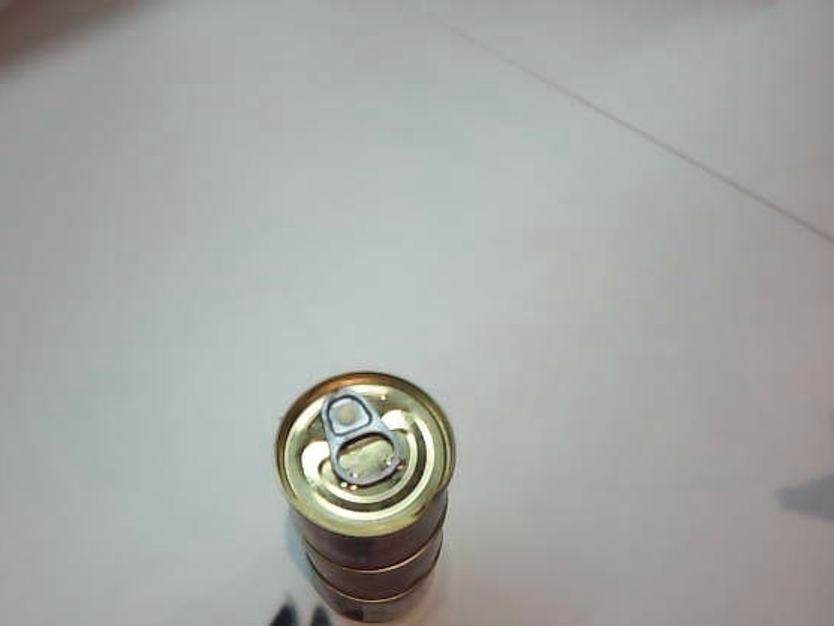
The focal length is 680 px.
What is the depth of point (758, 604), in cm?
27.6
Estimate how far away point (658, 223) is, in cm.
39.3
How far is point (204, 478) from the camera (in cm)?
30.9
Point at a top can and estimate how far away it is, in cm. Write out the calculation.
Position in the image: (366, 442)
Edge pixels: (276, 454), (454, 454)
Size in pixels = 454 - 276 = 178 px
Physical size ~ 5.2 cm
Distance = focal length * physical size / size in pixels = 680 * 5.2 / 178 = 19.9 cm
